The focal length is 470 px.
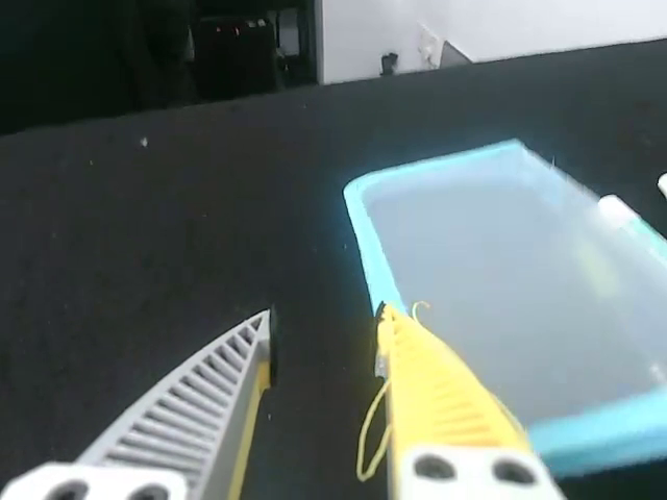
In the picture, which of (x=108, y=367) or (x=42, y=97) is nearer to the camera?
(x=108, y=367)

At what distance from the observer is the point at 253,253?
0.999 ft

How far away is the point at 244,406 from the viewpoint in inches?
3.73

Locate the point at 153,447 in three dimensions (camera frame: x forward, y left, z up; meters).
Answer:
(0.075, 0.027, -0.032)

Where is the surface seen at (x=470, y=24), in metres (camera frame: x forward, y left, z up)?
(1.265, -0.393, 0.584)

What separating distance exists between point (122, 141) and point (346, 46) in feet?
5.48

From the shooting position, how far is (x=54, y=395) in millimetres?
236

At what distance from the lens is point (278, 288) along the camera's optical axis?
283 mm

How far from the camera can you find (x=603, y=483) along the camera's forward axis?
0.20m

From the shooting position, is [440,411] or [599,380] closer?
[440,411]

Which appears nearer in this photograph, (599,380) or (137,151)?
(599,380)

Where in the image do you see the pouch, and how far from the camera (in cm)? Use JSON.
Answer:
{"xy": [500, 271], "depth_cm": 28.5}

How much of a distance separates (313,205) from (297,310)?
95 mm

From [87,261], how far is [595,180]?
356 millimetres

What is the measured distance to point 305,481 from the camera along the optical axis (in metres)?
0.20

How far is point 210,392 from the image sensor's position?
89 millimetres

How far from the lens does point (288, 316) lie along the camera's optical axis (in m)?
0.27

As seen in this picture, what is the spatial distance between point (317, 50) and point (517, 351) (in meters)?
1.97
